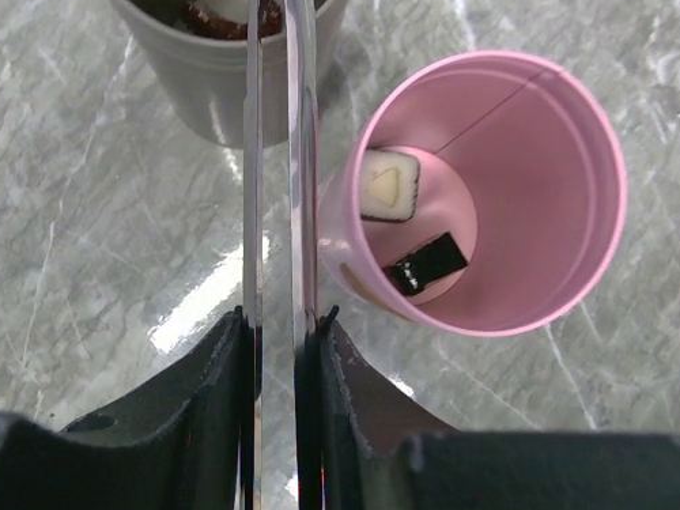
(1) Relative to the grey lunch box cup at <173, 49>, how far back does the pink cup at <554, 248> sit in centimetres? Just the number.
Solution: 4.3
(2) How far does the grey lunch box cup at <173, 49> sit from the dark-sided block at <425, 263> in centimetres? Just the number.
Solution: 17.6
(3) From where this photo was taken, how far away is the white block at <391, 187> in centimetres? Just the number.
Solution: 32.2
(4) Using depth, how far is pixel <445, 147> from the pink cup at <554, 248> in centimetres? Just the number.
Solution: 10.7
